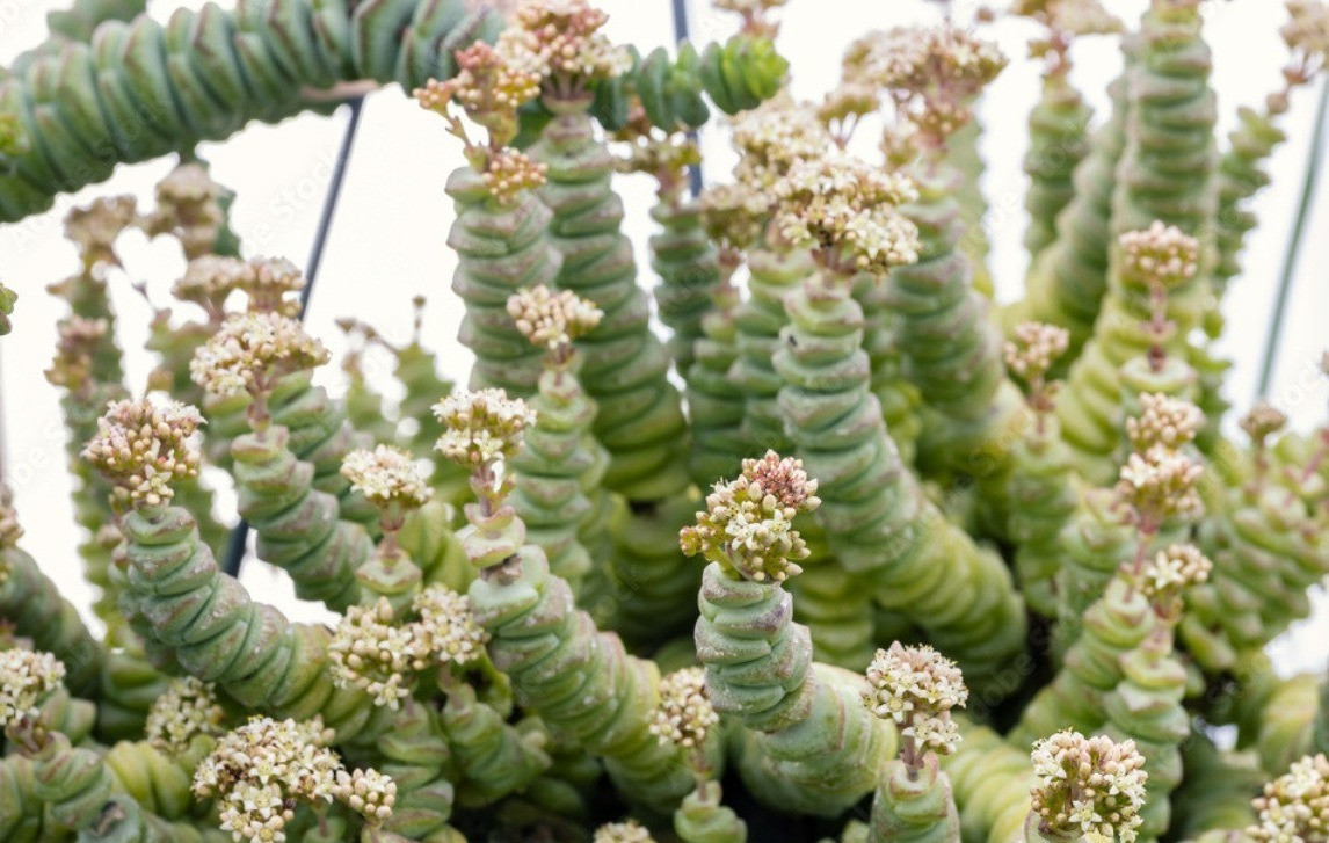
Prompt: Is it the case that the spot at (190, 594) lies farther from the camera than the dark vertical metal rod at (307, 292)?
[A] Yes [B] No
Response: B

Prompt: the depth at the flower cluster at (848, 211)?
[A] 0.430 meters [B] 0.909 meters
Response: A

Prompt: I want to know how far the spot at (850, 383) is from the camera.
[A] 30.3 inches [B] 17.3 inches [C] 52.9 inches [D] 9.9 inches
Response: B

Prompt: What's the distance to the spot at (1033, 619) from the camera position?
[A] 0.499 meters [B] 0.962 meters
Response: A

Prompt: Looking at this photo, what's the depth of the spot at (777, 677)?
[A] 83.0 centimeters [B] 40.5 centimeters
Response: B

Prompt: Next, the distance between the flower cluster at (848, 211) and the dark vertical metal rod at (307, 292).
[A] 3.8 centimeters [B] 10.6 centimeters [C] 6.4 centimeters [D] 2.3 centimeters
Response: B

